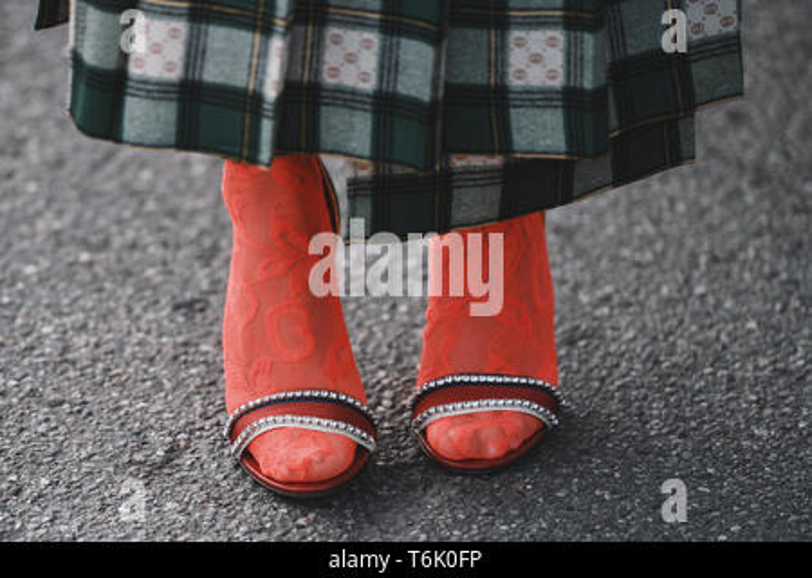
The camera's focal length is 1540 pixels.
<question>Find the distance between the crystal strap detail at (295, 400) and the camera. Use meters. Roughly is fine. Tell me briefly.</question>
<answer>It's 0.93 m away.</answer>
